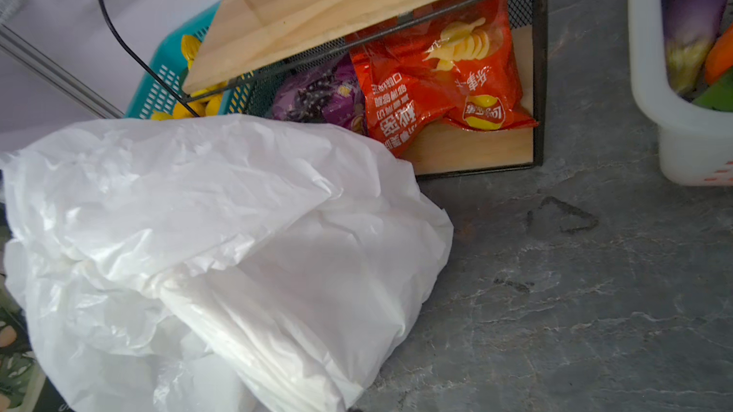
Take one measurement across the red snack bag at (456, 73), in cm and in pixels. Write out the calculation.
True span ≈ 13.0 cm
Opposite edges: (365, 95), (514, 60)
Apparent span = √((514 − 365)² + (95 − 60)²) = 153 px
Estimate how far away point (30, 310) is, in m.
0.177
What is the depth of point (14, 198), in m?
0.160
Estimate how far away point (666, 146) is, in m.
0.205
